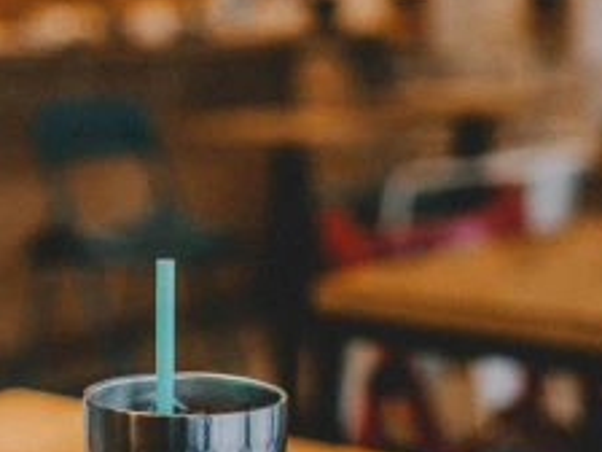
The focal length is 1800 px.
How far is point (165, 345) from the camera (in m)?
0.811
